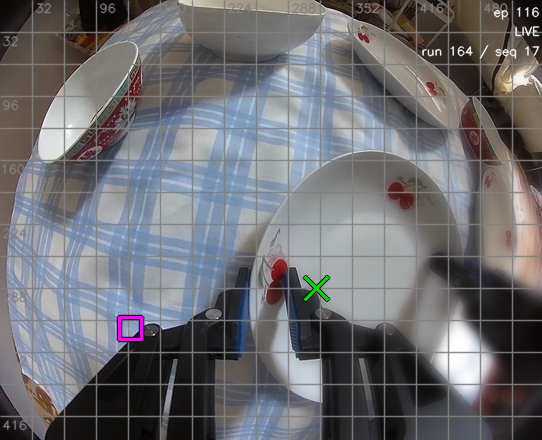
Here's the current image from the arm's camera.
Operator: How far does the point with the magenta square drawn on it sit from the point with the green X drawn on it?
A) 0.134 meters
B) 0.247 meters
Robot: A)
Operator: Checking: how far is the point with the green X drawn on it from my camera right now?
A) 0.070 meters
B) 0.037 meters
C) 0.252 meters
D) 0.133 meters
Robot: D)
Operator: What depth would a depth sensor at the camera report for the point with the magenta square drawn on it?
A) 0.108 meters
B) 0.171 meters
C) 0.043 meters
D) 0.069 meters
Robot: A)
